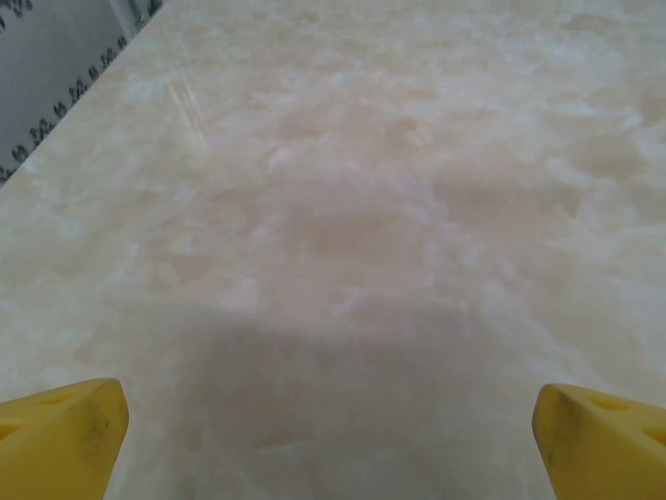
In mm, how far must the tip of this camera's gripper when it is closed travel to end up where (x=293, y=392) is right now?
71

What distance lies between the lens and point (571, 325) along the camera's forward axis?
164mm

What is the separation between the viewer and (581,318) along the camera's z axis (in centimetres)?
16.5

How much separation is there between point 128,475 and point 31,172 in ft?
0.687

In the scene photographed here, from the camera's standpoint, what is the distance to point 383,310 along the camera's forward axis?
0.579 feet

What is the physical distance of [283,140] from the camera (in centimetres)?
25.2

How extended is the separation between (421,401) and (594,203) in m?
0.133

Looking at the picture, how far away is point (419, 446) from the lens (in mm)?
144

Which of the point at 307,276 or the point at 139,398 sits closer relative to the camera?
the point at 139,398

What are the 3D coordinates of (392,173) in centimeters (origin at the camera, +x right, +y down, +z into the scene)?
(3.7, -4.4, 22.5)

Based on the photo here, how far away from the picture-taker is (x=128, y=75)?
1.049 ft

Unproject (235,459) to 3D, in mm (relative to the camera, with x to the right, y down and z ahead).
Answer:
(-33, 75, 147)

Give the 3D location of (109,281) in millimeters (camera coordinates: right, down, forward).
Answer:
(-107, 14, 201)

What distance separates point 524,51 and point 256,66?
19.2cm

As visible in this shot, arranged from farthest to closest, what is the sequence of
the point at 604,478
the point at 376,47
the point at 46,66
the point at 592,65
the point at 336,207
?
the point at 46,66, the point at 376,47, the point at 592,65, the point at 336,207, the point at 604,478

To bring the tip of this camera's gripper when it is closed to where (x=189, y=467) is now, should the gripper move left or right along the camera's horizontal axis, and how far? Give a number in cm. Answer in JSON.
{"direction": "left", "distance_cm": 5.0}

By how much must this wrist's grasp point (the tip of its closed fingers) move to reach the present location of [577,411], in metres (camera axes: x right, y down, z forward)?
(0.048, -0.003, -0.015)

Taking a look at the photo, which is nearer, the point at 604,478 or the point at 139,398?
the point at 604,478

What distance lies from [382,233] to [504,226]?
2.30 inches

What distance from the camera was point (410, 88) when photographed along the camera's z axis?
27.0 centimetres

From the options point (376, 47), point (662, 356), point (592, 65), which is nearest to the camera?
point (662, 356)

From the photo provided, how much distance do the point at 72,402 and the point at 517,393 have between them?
14.2 cm

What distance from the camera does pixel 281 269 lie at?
19.5 cm

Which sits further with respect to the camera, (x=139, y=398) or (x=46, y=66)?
(x=46, y=66)

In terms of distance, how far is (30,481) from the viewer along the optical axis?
2.64 inches

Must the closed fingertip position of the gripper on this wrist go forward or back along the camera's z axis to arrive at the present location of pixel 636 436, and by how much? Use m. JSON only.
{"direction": "back", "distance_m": 0.027}

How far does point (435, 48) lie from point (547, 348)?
0.231 metres
